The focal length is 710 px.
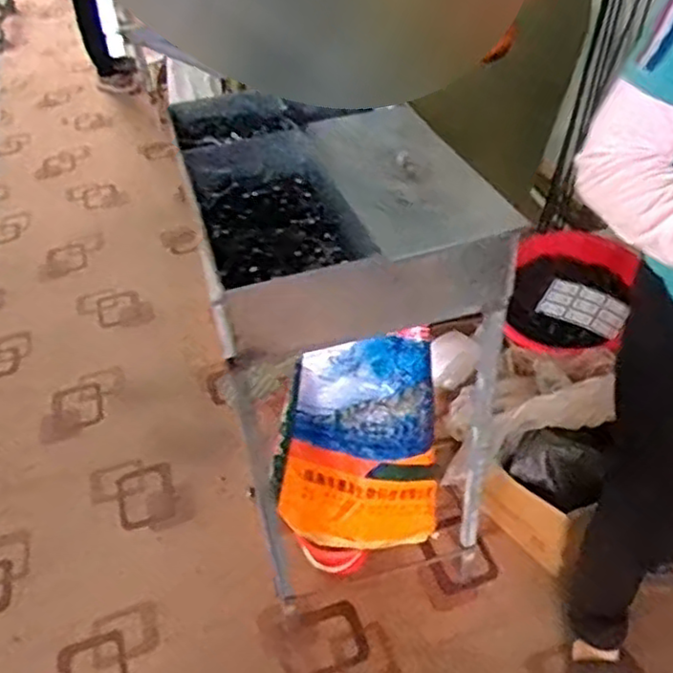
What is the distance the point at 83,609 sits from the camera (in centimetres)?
161.9

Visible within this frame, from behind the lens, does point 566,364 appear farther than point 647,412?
Yes

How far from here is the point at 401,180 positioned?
996mm

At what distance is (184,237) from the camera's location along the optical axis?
2473mm

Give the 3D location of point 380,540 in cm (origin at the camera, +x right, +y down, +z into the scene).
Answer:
(9.3, 42.7, 147.7)

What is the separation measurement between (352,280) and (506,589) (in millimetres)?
954

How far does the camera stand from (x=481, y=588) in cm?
152.6

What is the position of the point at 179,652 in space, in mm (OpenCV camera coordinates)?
(-334, 670, 1497)

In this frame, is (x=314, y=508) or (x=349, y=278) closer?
(x=349, y=278)

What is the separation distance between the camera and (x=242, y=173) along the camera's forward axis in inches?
45.81

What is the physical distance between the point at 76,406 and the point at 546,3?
5.386ft

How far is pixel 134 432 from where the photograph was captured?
1.963 meters

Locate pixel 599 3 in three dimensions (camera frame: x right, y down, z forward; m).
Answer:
(0.716, -0.906, 1.919)

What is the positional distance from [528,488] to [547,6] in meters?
0.964

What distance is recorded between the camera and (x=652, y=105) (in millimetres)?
726

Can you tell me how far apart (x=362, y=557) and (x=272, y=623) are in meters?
0.239

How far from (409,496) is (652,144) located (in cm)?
90.0

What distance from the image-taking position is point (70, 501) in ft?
5.966

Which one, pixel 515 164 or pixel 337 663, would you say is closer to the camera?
pixel 337 663

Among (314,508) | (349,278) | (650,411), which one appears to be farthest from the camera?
(314,508)

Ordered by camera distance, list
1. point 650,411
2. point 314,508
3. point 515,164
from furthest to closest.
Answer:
1. point 515,164
2. point 314,508
3. point 650,411

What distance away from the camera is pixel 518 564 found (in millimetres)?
1552

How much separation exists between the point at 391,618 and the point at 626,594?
1.650 ft
